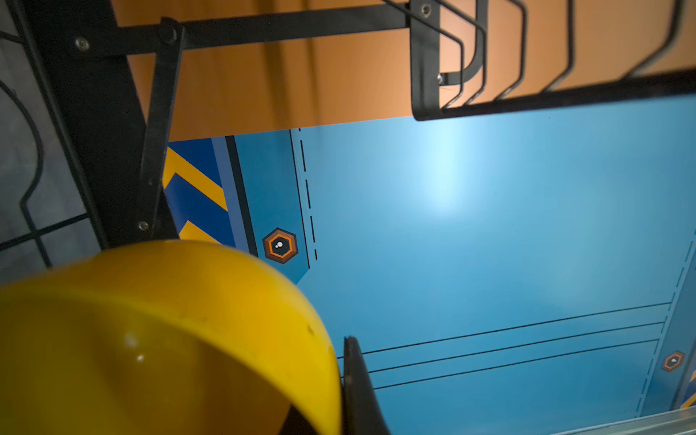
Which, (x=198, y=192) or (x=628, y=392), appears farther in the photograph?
(x=628, y=392)

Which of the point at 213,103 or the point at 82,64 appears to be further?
the point at 213,103

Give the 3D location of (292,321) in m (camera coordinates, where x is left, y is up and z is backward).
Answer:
(0.012, -0.027, -0.064)

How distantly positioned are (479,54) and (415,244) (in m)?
0.246

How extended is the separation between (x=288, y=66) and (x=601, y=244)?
19.91 inches

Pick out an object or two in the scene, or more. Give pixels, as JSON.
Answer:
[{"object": "bowl", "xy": [169, 319]}]

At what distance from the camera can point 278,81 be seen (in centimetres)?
27.1

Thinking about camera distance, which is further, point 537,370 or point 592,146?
point 537,370

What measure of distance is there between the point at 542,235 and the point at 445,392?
0.292 m

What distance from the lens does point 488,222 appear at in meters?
0.345

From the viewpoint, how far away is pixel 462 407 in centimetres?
43.6

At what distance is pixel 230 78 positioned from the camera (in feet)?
0.870

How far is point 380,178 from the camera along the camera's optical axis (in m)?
0.313

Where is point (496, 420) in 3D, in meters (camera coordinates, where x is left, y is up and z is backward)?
(-0.292, -0.366, -0.454)

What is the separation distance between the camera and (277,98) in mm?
276

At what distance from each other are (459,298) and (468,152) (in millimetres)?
205

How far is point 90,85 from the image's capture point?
13.5 cm

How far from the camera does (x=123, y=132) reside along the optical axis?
14.3 centimetres
